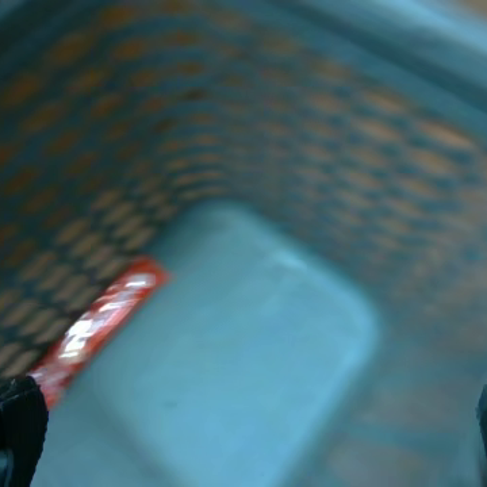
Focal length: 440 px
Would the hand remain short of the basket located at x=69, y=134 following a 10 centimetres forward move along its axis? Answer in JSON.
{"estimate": true}
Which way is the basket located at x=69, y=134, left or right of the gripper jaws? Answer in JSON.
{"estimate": "left"}
